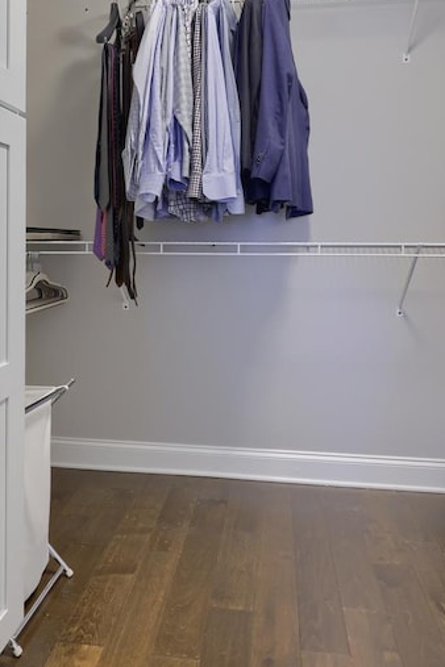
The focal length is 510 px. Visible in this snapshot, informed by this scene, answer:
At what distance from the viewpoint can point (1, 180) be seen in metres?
1.06

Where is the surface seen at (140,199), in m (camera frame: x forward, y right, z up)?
(1.74, -0.29, 0.49)

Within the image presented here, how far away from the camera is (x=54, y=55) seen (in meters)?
2.14

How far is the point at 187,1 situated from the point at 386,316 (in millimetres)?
1493

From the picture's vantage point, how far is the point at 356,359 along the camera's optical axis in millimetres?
2257

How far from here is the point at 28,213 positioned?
2.32 meters

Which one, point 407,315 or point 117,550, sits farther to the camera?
point 407,315

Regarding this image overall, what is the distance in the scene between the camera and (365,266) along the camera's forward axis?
2.18m

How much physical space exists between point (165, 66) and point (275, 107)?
424mm

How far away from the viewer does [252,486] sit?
7.61 feet

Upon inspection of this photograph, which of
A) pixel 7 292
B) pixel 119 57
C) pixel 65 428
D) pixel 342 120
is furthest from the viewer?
pixel 65 428

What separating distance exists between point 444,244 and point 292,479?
3.86 ft

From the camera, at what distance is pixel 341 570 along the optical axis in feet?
5.82

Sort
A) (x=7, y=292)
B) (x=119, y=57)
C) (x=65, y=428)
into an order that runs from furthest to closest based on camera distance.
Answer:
(x=65, y=428) → (x=119, y=57) → (x=7, y=292)

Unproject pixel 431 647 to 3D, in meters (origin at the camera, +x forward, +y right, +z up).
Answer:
(1.47, 0.53, -0.77)

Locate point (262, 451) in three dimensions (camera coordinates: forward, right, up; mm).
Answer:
(2360, 171, -489)

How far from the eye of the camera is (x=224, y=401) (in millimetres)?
2352

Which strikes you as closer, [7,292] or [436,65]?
[7,292]

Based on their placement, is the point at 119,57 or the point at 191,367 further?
the point at 191,367

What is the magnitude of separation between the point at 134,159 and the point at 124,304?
77 centimetres

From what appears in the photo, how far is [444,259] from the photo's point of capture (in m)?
2.14

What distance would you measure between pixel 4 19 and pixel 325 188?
4.77 ft

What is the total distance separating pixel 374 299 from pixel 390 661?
4.08 ft
